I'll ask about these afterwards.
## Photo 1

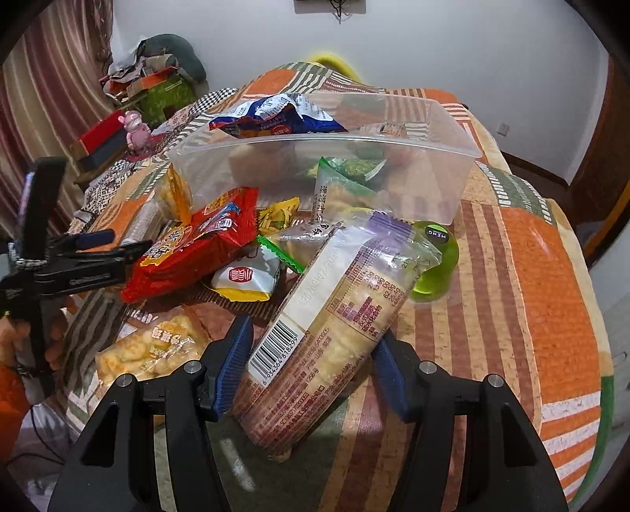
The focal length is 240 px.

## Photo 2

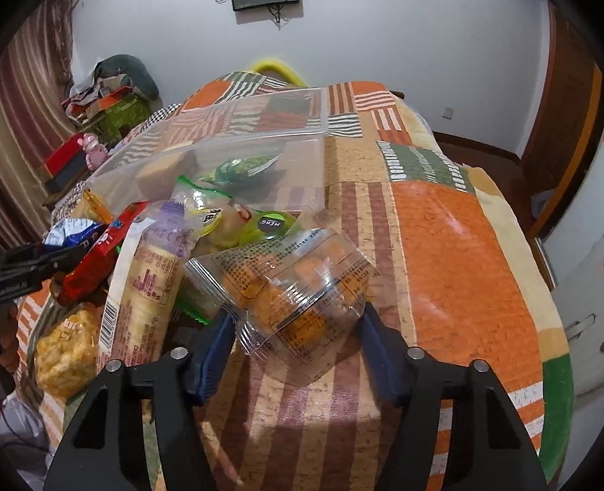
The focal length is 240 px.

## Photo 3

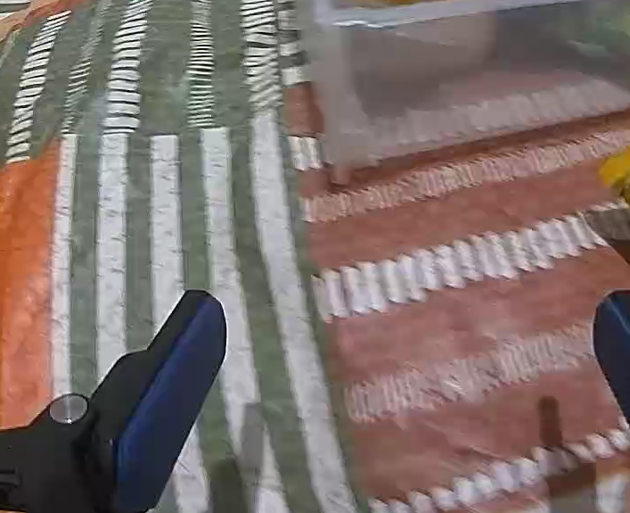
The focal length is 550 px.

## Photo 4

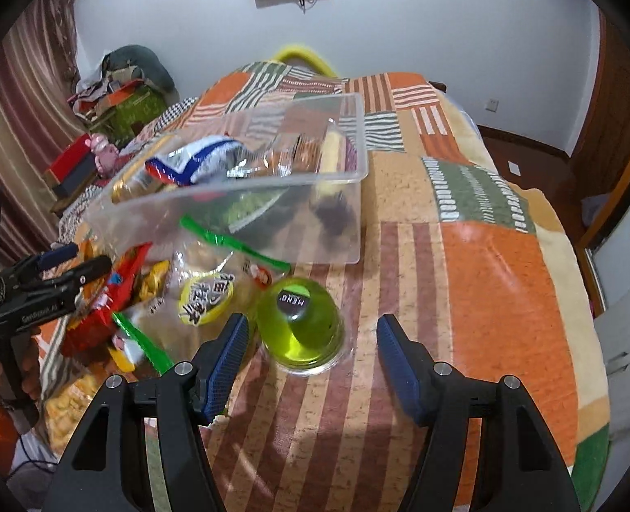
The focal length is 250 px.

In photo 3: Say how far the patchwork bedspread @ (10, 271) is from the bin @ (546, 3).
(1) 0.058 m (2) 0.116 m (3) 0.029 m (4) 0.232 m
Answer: 4
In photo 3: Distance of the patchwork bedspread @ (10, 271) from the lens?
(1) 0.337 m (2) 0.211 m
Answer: 2
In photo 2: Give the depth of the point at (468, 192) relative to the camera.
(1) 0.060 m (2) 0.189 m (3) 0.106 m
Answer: 2
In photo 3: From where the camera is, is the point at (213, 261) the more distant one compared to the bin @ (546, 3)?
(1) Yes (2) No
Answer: 1
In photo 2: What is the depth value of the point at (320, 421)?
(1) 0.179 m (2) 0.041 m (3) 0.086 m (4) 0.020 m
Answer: 3
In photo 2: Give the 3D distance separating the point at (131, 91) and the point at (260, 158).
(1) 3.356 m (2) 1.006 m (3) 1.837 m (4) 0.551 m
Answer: 3
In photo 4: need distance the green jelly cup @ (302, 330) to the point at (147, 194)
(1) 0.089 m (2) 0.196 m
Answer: 2
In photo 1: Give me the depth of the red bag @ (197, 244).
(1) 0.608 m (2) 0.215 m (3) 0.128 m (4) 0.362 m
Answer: 3
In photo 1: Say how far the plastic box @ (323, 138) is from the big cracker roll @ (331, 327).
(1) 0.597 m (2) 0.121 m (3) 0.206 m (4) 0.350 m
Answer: 2
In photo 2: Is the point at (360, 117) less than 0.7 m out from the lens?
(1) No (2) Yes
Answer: 2
